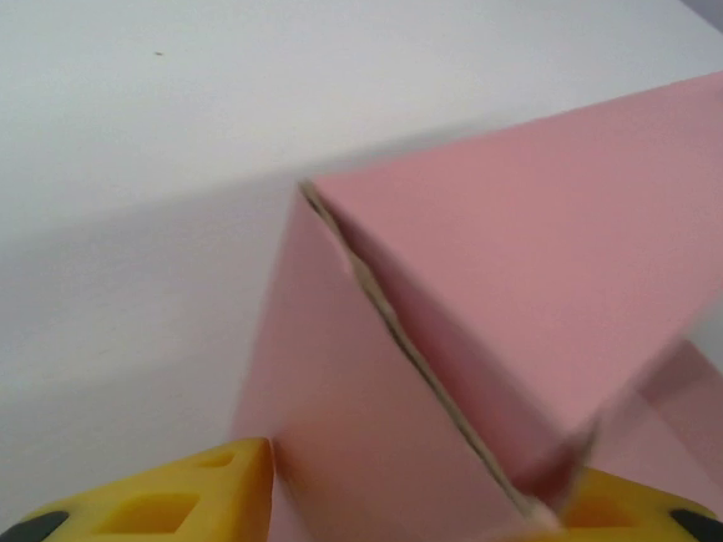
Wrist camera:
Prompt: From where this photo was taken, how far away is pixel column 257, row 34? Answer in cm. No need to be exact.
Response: The camera is 24 cm from pixel column 257, row 34.

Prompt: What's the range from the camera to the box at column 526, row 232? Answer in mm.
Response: Approximately 68 mm.

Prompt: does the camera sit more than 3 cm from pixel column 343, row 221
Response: yes

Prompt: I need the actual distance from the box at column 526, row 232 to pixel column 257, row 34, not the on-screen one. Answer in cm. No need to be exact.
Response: roughly 22 cm

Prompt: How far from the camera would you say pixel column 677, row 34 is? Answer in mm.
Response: 466 mm or so.

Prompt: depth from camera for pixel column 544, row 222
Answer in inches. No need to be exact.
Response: Roughly 3 in.

